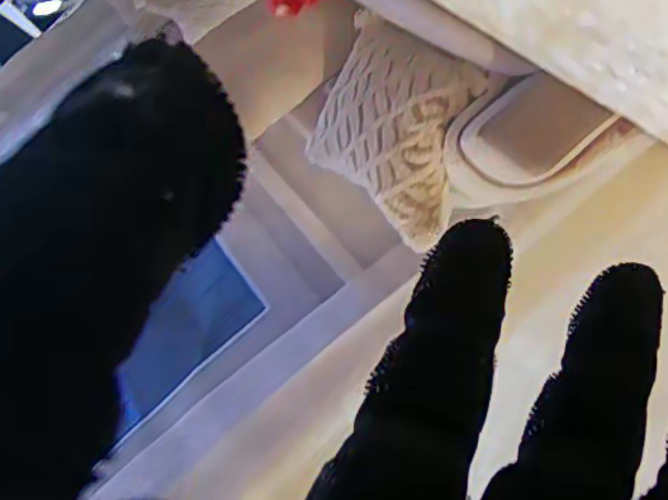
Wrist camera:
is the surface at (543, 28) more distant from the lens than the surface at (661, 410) Yes
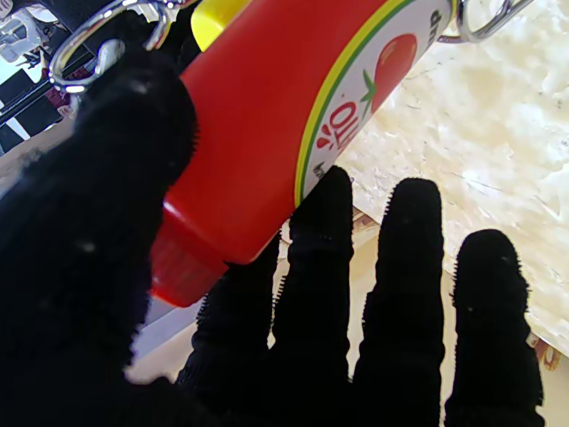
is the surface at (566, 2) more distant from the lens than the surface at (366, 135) No
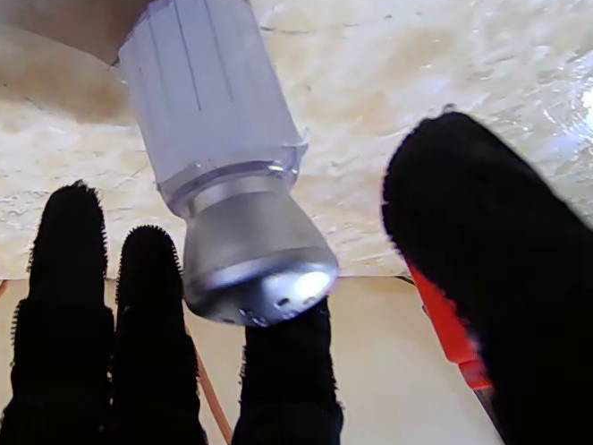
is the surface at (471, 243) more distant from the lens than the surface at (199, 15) No
